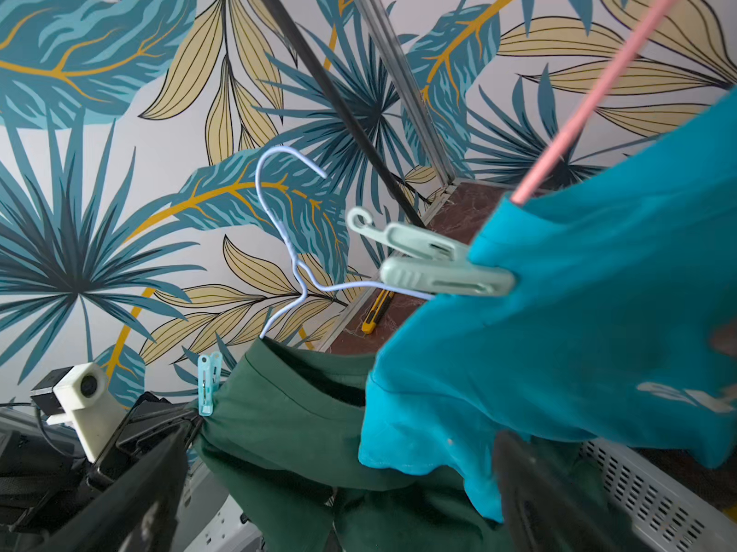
Seen from the camera, the teal clothespin at (x=209, y=363) lies at a depth of thirty centimetres.
